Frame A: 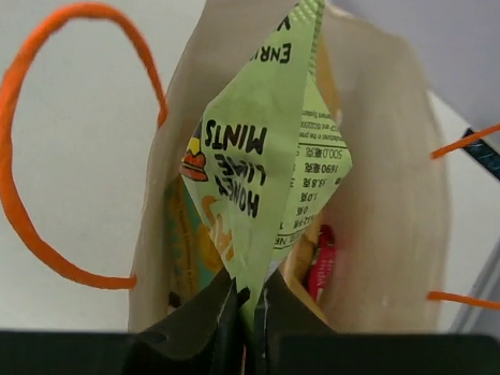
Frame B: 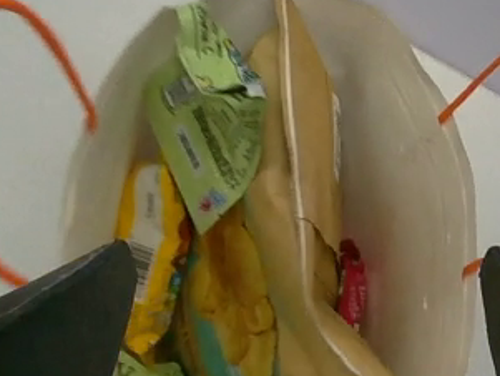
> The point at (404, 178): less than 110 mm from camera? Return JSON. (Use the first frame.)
{"estimate": false}
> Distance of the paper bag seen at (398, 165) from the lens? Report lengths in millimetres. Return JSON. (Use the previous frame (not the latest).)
{"estimate_mm": 257}
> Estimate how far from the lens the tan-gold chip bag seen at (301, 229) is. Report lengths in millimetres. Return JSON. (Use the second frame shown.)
{"estimate_mm": 288}
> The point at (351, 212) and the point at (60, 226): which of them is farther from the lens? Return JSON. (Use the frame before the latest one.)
{"estimate": "point at (60, 226)"}
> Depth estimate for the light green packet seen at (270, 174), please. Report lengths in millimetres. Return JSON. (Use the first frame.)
{"estimate_mm": 92}
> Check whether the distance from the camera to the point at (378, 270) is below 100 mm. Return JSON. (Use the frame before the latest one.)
{"estimate": false}
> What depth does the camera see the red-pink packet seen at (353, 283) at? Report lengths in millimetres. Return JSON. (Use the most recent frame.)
{"estimate_mm": 380}
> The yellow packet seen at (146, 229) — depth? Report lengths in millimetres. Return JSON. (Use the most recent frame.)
{"estimate_mm": 378}
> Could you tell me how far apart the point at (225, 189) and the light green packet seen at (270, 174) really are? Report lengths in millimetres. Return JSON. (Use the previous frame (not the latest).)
{"estimate_mm": 19}
